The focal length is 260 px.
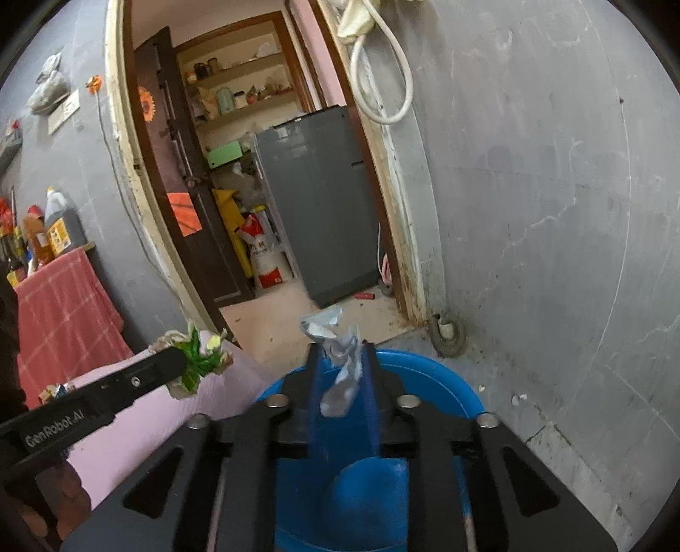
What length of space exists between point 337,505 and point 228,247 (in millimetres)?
1438

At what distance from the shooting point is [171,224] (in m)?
0.696

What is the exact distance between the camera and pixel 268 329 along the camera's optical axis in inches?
49.26

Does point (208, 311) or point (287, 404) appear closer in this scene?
point (287, 404)

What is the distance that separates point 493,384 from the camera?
2.060 ft

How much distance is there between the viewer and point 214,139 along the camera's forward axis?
5.203ft

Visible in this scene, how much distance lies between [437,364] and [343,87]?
831mm

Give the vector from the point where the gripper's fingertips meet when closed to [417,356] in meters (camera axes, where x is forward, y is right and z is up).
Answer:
(0.179, 0.100, -0.055)

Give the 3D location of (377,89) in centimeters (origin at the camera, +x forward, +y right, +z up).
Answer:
(58.8, 11.5, 55.2)

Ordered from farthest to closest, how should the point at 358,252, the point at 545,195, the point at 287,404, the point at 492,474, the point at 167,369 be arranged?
the point at 358,252
the point at 545,195
the point at 167,369
the point at 287,404
the point at 492,474

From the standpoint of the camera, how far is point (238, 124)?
1597mm

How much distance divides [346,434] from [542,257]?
501 millimetres

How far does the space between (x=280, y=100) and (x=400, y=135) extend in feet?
4.844

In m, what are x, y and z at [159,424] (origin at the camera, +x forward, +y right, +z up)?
(0.176, -0.167, -0.133)

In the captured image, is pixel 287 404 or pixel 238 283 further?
pixel 238 283

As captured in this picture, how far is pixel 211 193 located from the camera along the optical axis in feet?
4.335

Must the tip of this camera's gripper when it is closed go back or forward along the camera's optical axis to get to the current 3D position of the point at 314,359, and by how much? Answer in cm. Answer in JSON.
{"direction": "back", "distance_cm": 2.6}

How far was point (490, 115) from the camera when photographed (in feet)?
1.244

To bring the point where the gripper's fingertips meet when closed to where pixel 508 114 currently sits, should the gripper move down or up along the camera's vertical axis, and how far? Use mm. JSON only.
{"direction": "up", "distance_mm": 354}

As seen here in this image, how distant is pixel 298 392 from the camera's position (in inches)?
3.32

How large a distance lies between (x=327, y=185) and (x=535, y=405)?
1.089m

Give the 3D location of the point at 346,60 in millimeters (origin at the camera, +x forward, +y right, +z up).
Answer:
(555, 28, 651)

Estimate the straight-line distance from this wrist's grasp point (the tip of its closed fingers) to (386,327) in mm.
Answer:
919

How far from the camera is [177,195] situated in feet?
4.116

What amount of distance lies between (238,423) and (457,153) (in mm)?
689

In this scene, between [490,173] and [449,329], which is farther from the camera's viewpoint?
[449,329]

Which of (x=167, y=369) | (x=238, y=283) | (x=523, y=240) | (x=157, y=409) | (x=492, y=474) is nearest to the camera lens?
(x=492, y=474)
